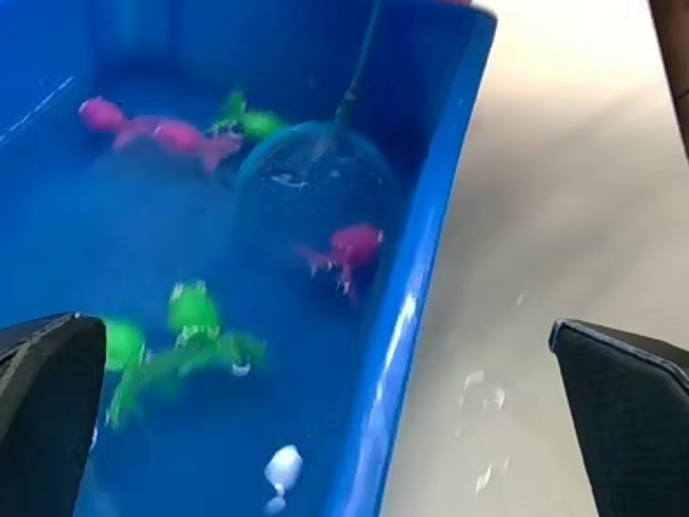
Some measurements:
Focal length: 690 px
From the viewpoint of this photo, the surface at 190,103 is 0.315 m away.
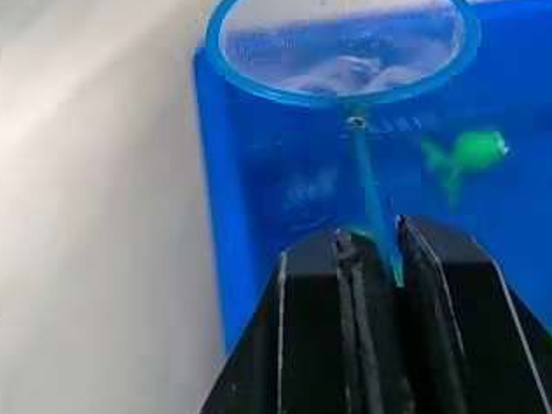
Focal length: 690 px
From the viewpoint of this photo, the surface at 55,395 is 0.279 m away.
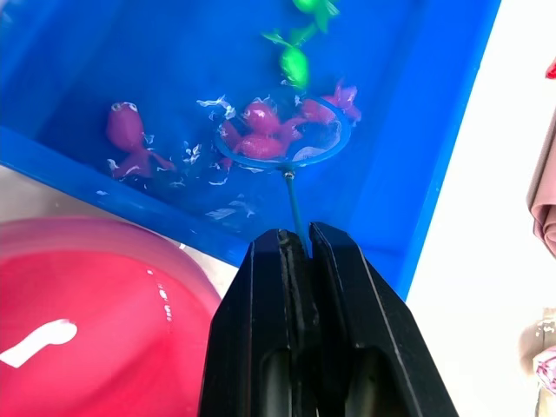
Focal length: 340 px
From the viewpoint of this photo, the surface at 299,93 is 0.209 m away.
